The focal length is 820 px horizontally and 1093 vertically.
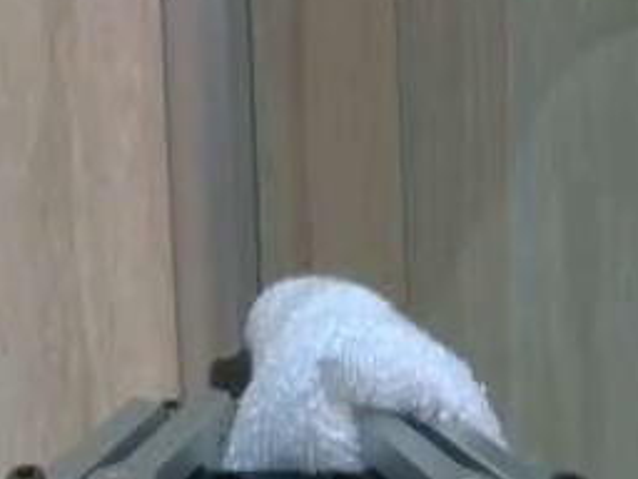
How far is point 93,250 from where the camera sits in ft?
1.327

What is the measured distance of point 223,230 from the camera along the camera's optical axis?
45.8cm

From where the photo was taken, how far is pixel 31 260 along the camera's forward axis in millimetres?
368

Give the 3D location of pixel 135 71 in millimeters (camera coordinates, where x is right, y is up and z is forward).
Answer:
(-99, 68, 425)

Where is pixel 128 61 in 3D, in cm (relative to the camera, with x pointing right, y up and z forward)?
(-10.2, 7.1, 42.0)

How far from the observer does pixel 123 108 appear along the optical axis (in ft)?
1.373

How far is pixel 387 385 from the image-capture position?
0.161m

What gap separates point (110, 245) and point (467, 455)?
300mm

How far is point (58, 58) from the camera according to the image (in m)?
0.372

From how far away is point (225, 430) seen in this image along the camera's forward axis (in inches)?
6.41

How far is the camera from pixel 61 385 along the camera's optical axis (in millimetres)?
391

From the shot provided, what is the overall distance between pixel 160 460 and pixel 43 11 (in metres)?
0.264

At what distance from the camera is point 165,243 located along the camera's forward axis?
1.506 feet

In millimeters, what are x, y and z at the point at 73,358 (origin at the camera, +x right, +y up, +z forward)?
(-122, -44, 397)
